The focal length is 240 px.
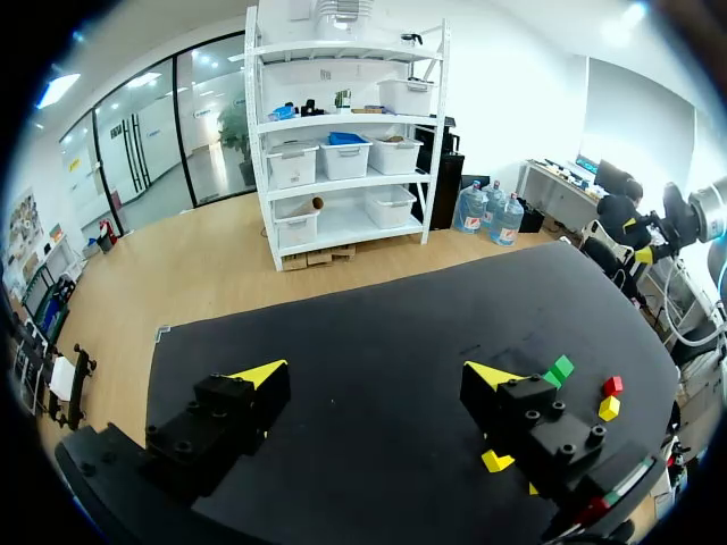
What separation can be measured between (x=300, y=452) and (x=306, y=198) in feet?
4.879

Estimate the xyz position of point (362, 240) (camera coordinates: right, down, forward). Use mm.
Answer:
(-81, -263, 1667)

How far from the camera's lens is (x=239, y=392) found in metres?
0.066

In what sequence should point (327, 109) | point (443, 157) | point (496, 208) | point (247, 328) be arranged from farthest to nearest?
1. point (496, 208)
2. point (443, 157)
3. point (327, 109)
4. point (247, 328)

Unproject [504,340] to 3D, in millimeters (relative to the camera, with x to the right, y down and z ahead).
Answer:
(222, 106, 354)

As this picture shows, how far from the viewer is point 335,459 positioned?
0.220 metres

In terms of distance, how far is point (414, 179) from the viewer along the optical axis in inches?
58.87

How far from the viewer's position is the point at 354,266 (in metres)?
1.650

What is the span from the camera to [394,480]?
20.1cm

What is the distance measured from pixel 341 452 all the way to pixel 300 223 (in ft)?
4.604

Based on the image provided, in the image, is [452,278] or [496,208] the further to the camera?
[496,208]

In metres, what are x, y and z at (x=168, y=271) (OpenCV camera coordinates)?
(-1.809, -0.050, 1.526)

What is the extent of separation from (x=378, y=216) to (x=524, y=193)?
206.1 cm

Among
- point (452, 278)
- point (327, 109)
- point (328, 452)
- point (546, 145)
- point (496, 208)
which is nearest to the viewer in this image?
point (328, 452)

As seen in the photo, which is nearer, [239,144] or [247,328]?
[247,328]

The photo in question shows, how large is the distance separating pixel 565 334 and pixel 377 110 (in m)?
1.391

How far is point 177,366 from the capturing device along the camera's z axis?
0.908 ft

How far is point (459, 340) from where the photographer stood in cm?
35.8

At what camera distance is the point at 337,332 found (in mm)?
365

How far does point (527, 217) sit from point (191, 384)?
8.741 feet

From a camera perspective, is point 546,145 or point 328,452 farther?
point 546,145

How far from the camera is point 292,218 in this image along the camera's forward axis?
4.545 ft

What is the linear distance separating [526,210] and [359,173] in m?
1.793
